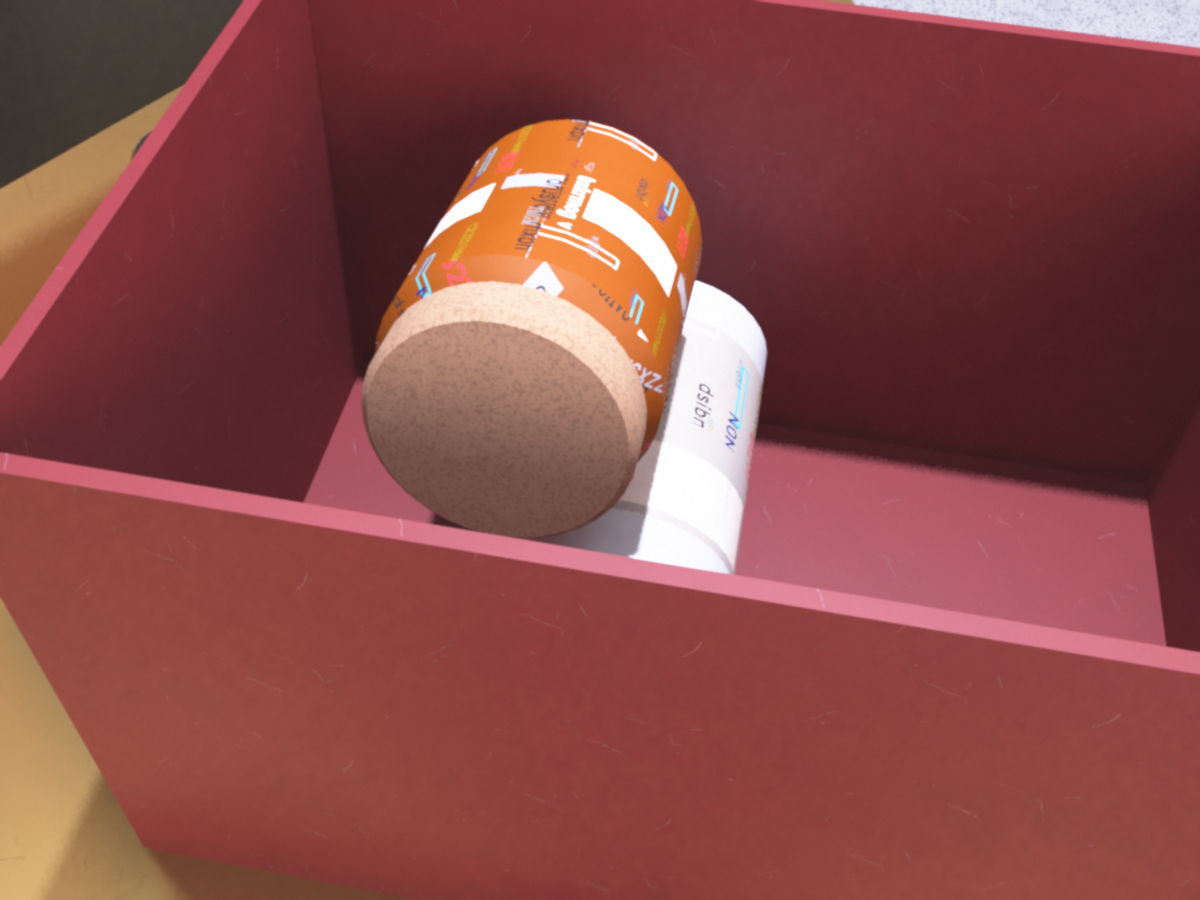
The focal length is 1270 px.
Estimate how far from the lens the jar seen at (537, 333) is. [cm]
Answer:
approx. 26.6 cm
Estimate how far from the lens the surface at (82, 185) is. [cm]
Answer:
approx. 55.2 cm
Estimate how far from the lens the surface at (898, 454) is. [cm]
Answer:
approx. 46.2 cm
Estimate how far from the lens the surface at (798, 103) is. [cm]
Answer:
approx. 36.7 cm
